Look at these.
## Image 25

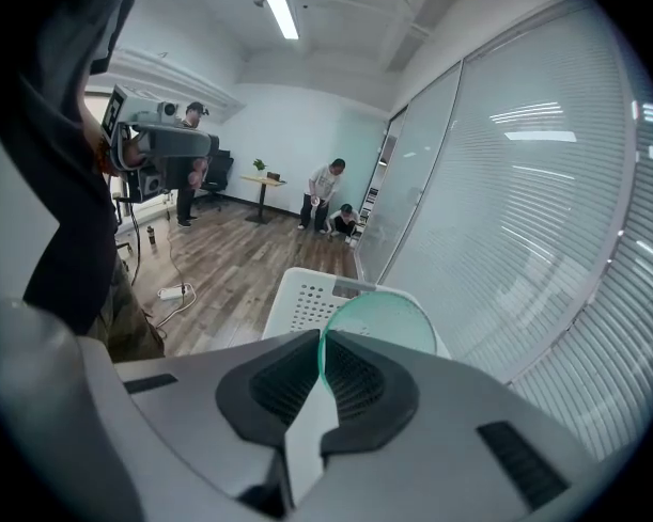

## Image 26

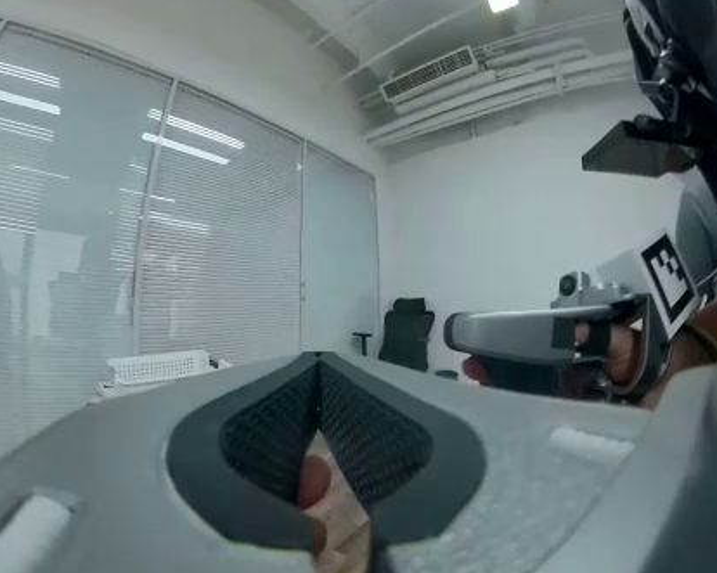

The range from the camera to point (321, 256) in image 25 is 7.5 feet.
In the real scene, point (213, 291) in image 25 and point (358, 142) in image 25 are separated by 10.2 feet, point to point.
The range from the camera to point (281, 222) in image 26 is 5.8 feet.
